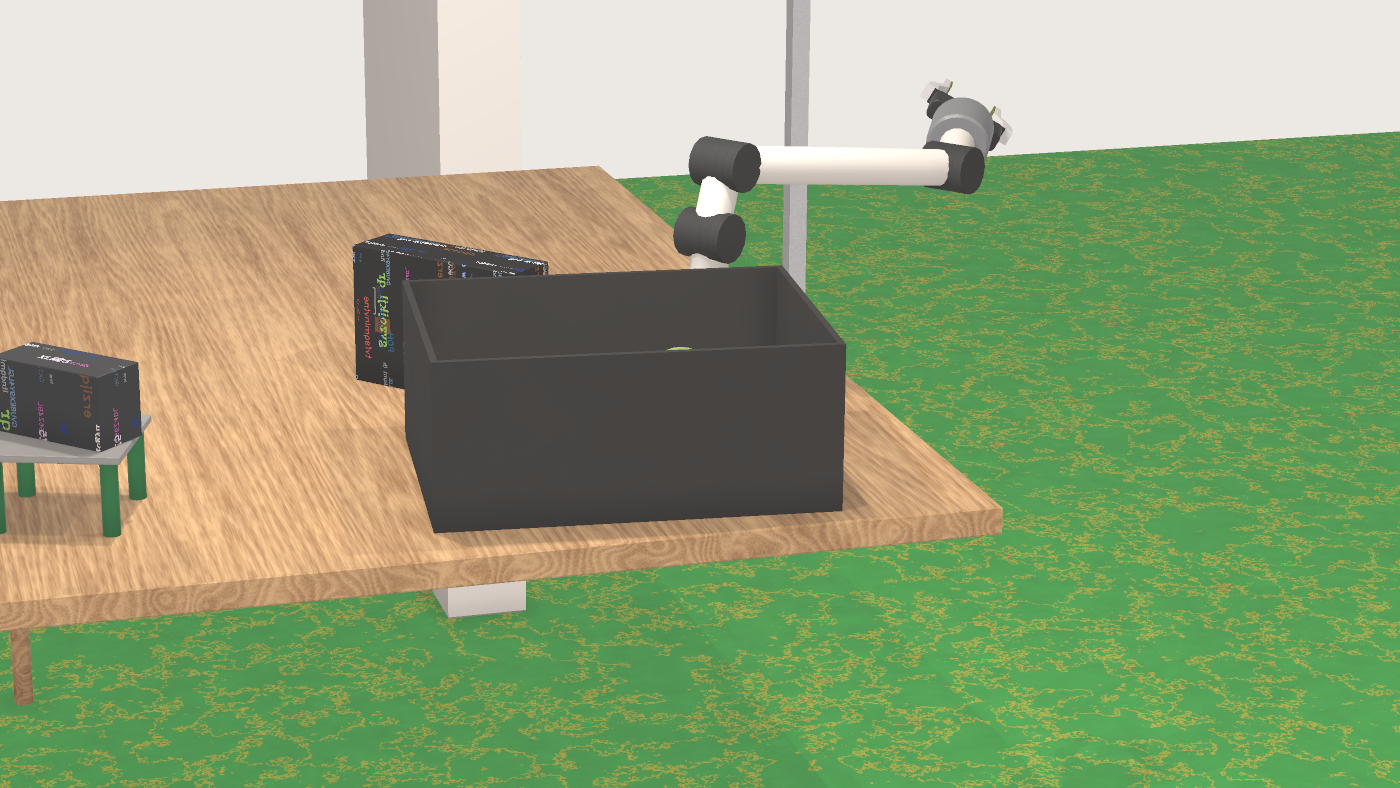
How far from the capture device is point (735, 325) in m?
3.23

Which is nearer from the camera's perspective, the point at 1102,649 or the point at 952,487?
the point at 952,487

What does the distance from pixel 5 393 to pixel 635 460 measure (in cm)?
60.7

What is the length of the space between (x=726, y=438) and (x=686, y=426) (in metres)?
0.04

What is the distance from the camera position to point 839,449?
2.98m

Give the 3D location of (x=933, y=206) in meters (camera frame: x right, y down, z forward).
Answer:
(0.576, -0.462, 7.571)

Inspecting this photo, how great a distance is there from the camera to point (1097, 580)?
508.5 cm

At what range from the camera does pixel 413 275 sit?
3325 mm

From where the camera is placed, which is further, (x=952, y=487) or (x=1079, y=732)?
(x=1079, y=732)

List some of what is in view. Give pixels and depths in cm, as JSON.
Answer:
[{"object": "box", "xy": [69, 396], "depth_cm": 289.8}]

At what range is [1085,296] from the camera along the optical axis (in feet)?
22.25

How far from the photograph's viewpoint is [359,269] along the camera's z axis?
3365mm

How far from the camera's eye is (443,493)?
2920mm

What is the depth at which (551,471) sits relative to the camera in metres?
2.93

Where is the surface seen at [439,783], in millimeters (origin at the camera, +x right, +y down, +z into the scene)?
(-365, 545, 4296)

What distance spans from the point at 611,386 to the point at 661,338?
0.31 metres

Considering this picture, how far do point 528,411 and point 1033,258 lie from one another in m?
4.30
